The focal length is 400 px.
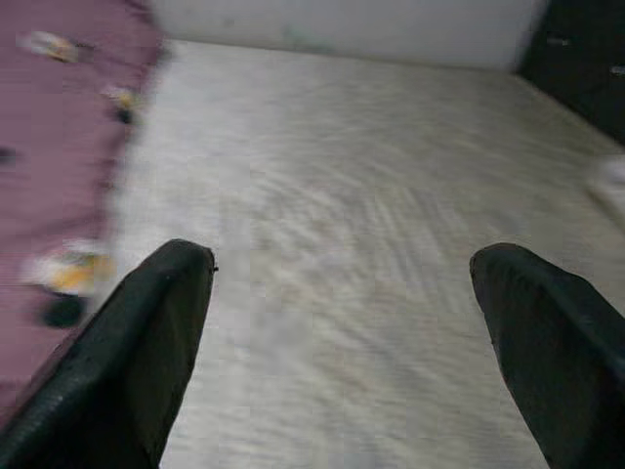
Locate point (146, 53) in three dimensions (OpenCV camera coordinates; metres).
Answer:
(-0.421, -0.453, 1.008)

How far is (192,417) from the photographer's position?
15.69 inches

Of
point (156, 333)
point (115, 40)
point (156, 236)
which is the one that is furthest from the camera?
point (115, 40)

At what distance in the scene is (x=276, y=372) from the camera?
17.62 inches

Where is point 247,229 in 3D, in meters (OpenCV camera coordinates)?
(-0.101, -0.003, 0.620)

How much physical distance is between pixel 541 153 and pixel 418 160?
14.29 inches

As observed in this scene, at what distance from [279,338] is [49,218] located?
0.360 m

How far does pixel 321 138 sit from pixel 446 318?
49.5 cm

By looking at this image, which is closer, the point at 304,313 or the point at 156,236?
the point at 304,313

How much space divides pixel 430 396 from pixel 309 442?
14.8 cm

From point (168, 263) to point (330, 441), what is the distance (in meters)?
0.382

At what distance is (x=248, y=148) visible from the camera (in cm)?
80.3

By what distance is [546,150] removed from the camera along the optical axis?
998 millimetres

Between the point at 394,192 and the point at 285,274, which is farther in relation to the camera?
the point at 394,192

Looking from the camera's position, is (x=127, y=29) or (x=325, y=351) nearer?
(x=325, y=351)

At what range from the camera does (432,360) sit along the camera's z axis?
0.486 meters

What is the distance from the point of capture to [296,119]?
3.049 ft

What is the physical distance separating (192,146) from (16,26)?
58.5 centimetres

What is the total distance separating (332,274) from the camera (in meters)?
0.572

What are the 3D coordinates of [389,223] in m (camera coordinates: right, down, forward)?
(0.131, -0.013, 0.679)

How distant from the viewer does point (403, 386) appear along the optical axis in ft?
1.489

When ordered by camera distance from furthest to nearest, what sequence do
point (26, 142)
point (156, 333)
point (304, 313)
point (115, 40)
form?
1. point (115, 40)
2. point (26, 142)
3. point (304, 313)
4. point (156, 333)

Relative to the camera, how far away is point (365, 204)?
0.712 meters
